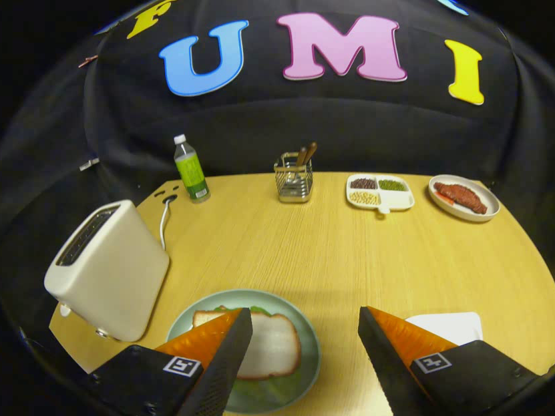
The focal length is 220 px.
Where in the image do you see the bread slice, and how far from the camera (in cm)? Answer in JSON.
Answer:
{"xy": [273, 346], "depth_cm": 20.0}

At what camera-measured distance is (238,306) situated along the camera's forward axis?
27.0 centimetres

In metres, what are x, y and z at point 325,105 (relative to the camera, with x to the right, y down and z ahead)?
(0.128, -0.347, 0.567)

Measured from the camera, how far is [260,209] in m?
0.53

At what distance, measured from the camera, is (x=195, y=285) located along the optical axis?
0.33 metres

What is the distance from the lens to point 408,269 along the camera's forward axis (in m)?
0.29

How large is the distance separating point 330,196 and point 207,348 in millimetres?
496

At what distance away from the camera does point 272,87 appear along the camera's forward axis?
0.56 m

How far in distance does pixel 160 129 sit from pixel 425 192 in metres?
0.93

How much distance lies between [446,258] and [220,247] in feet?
1.40

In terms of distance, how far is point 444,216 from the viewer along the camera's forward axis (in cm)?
39.1

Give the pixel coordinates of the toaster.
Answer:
(107,269)

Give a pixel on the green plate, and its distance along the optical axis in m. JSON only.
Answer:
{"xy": [308, 372], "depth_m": 0.167}

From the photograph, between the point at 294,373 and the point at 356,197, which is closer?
the point at 294,373

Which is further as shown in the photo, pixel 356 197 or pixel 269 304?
pixel 356 197

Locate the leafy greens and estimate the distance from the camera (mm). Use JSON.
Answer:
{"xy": [264, 386], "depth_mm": 159}

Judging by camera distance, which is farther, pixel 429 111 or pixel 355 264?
pixel 429 111

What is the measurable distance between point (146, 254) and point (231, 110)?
0.54 m

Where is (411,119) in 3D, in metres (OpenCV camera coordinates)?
(0.389, -0.324, 0.523)

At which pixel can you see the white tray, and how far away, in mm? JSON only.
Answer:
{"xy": [451, 326], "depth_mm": 171}

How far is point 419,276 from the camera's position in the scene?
27.0 centimetres

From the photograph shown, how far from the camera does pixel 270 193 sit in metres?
0.60
